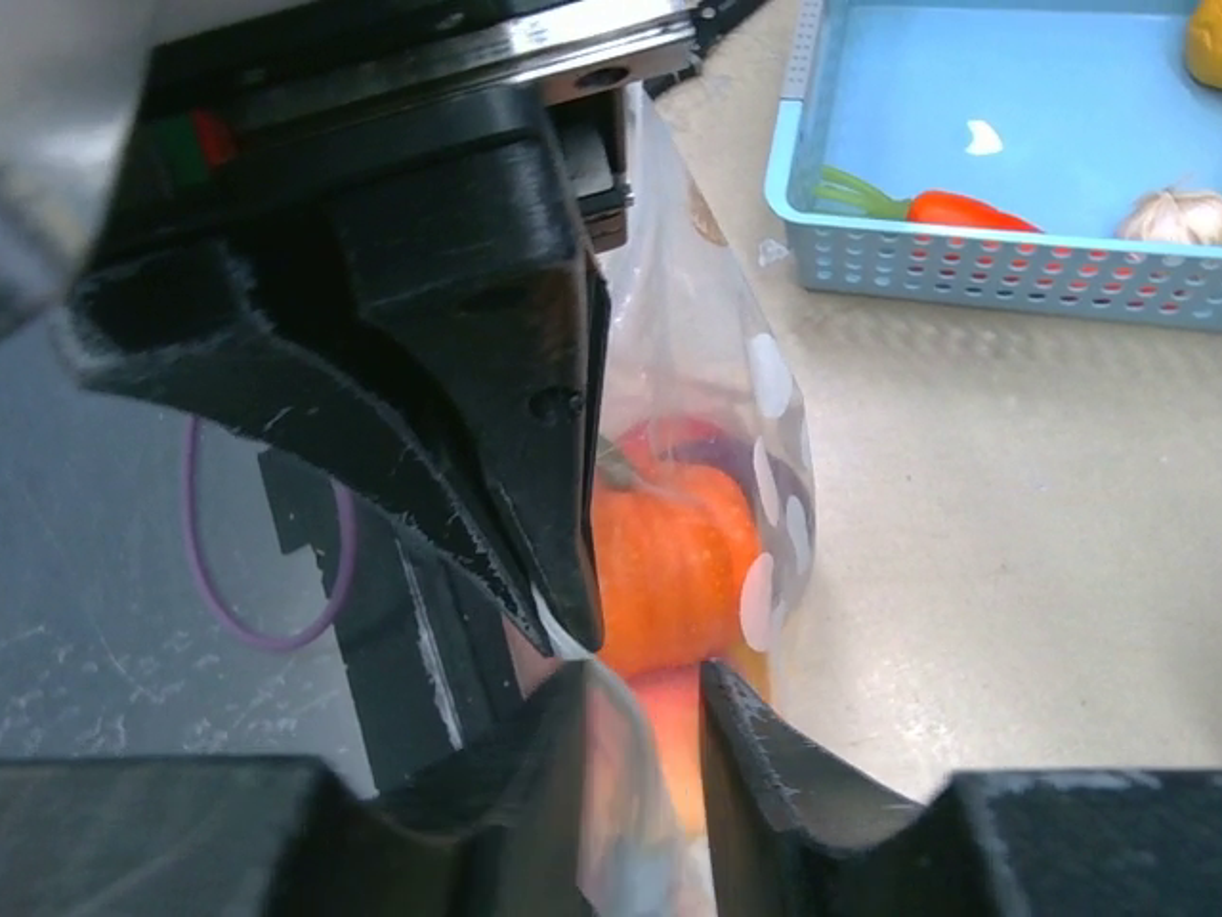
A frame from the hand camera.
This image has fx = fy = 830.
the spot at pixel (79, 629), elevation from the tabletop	0 inches
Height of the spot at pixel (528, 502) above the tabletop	11 inches
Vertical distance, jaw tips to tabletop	11 inches
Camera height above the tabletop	16 inches
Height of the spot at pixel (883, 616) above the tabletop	0 inches
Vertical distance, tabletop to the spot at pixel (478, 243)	14 inches
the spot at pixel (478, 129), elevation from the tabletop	14 inches
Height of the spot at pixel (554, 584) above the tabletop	10 inches
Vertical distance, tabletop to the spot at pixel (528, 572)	11 inches
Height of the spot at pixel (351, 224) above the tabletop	14 inches
